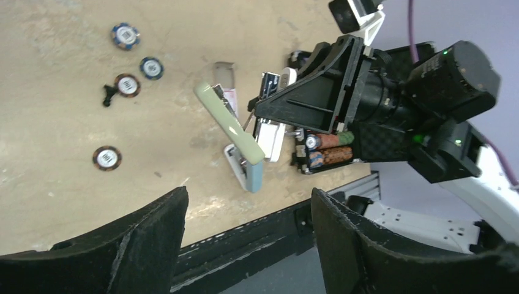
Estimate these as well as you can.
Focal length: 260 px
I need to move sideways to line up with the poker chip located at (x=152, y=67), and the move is 18.3cm left.
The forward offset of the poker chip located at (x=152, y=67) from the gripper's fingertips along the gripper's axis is 32.4cm.
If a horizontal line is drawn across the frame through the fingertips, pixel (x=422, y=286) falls below it.
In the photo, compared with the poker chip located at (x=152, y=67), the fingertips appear lower.
